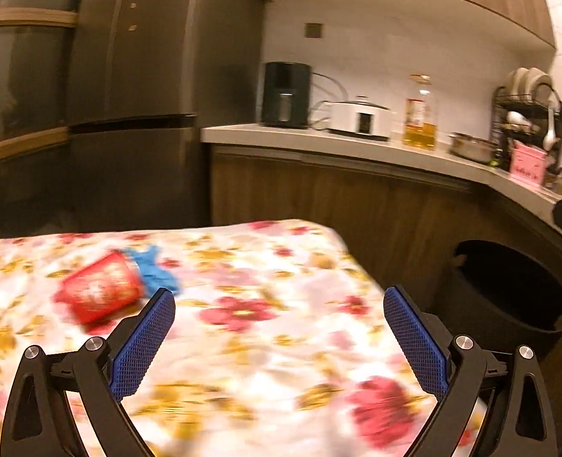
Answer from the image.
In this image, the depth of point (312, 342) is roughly 247 millimeters.
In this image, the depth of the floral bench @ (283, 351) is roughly 228 millimeters.
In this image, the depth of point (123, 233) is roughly 405 millimeters.
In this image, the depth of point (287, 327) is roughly 266 millimeters.
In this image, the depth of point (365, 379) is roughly 206 millimeters.
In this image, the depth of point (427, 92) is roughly 868 millimeters.
